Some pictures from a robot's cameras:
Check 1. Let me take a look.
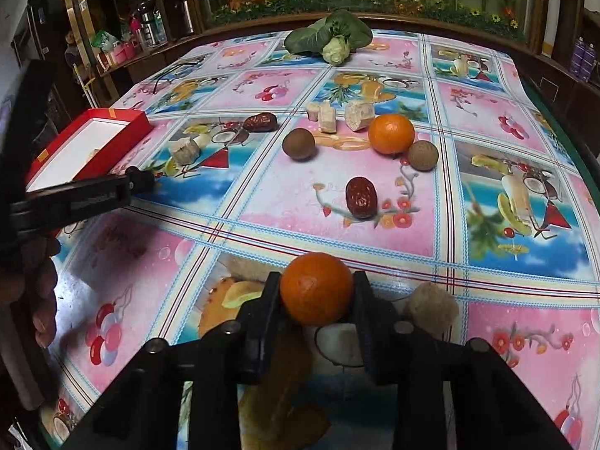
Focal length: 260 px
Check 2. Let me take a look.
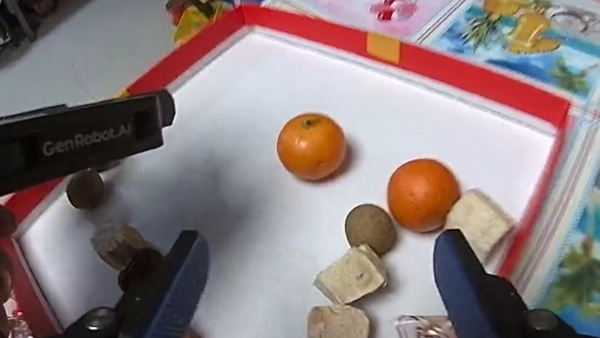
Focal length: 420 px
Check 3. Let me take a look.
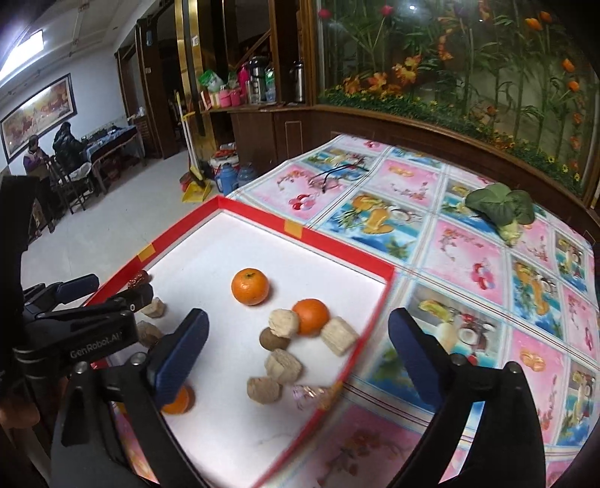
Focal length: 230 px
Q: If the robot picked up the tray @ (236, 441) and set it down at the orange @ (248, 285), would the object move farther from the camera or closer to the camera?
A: farther
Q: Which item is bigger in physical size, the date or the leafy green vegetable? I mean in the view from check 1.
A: leafy green vegetable
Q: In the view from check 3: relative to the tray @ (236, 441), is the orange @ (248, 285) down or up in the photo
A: up
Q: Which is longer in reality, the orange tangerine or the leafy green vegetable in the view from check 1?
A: leafy green vegetable
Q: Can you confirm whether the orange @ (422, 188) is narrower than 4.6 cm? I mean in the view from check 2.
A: yep
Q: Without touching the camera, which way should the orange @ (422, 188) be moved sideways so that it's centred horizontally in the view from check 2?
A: left
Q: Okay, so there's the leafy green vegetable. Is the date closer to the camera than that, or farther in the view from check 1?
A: closer
